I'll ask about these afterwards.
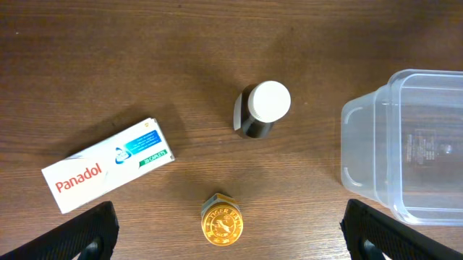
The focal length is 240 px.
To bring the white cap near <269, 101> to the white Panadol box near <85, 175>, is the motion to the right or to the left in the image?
left

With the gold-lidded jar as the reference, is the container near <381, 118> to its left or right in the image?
right

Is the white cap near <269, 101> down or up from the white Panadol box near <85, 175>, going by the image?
up

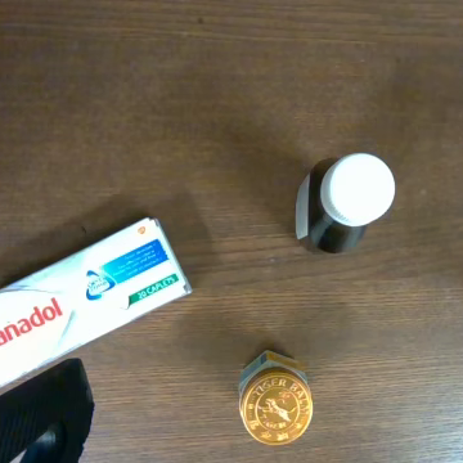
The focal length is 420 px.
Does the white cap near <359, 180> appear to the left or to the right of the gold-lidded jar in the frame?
right

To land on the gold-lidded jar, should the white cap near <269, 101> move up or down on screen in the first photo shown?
down

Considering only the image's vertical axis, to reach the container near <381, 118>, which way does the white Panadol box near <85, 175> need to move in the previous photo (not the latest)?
up

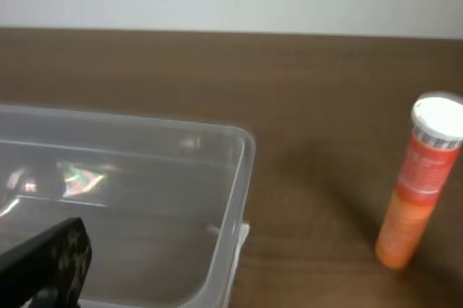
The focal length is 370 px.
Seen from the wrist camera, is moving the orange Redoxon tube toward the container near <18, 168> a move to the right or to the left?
left

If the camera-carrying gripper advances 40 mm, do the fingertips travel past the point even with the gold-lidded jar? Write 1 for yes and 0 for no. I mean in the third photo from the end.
0

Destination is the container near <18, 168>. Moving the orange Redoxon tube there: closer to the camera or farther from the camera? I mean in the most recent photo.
farther

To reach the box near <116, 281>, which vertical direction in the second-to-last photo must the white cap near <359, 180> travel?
down

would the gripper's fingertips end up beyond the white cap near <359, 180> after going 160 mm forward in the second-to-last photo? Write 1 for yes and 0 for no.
1

